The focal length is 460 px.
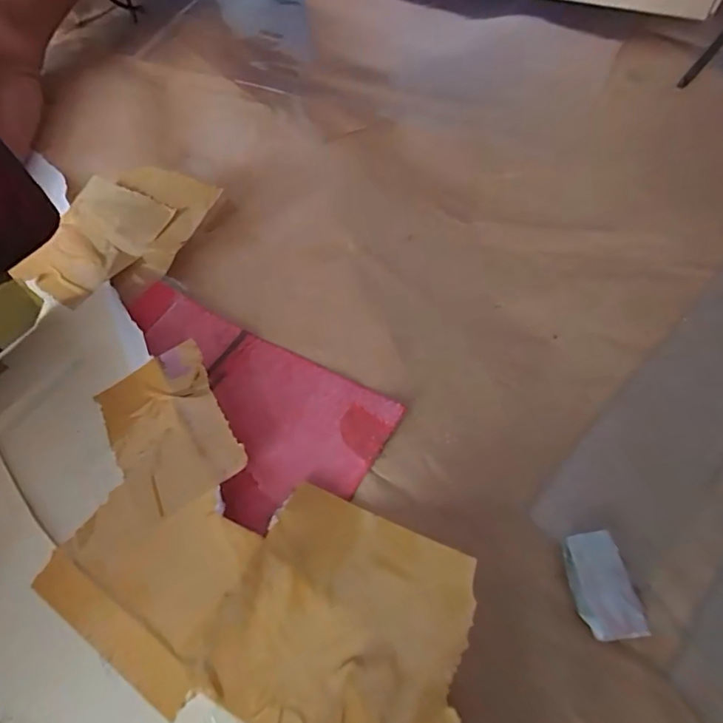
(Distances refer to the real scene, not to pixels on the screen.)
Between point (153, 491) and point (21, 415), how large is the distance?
0.183 ft

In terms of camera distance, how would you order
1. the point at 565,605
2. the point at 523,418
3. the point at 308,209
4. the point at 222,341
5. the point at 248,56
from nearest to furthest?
the point at 565,605, the point at 523,418, the point at 222,341, the point at 308,209, the point at 248,56

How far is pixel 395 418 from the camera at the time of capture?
12.3cm

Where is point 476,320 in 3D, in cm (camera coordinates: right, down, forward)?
(3.8, -1.4, 15.1)

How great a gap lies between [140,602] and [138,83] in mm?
264

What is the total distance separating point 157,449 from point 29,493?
36 mm

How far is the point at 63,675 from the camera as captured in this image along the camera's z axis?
100 mm

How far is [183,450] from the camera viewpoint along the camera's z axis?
0.403ft

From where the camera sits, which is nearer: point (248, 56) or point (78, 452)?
point (78, 452)

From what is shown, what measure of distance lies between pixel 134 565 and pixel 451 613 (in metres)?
0.07

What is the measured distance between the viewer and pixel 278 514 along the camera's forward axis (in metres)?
0.11

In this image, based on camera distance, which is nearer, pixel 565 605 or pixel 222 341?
pixel 565 605

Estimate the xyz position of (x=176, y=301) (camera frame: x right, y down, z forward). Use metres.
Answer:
(-0.064, -0.021, 0.158)

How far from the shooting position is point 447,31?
0.881ft

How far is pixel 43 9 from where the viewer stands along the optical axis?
23.9 cm

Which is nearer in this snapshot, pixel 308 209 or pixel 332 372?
pixel 332 372

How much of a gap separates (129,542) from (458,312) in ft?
0.38

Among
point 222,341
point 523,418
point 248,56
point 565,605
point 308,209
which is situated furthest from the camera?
point 248,56

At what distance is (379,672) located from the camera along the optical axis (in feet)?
0.29

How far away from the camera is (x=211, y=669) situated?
0.10m

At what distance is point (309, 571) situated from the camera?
0.343ft

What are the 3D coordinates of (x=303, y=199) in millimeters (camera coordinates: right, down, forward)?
(-24, -66, 187)

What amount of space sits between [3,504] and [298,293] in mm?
103
